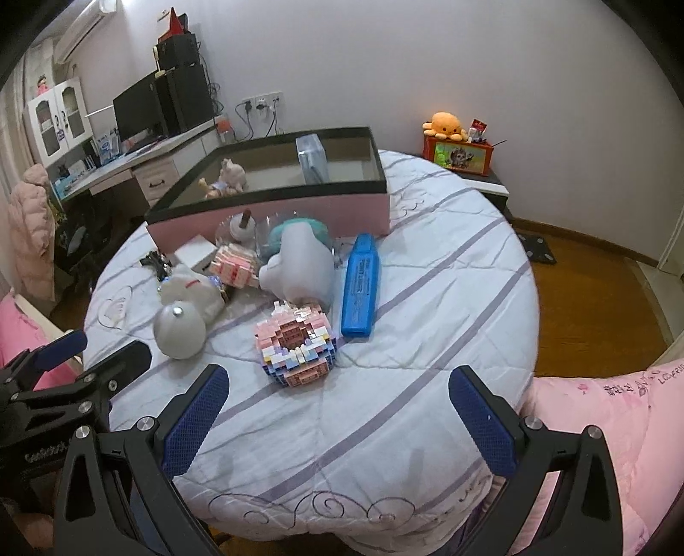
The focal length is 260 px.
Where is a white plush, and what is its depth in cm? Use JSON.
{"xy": [299, 265], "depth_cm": 18.0}
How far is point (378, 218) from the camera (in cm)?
24.4
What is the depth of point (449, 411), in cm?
13.7
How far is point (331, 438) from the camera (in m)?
0.135
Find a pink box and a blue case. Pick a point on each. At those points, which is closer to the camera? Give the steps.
Pink box: pixel (301, 205), depth ≈ 23.6 cm
Blue case: pixel (361, 286), depth ≈ 19.7 cm
Depths: 19.7 < 23.6
Closer to the camera: blue case
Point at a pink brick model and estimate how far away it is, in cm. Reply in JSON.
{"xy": [297, 344], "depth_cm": 16.4}
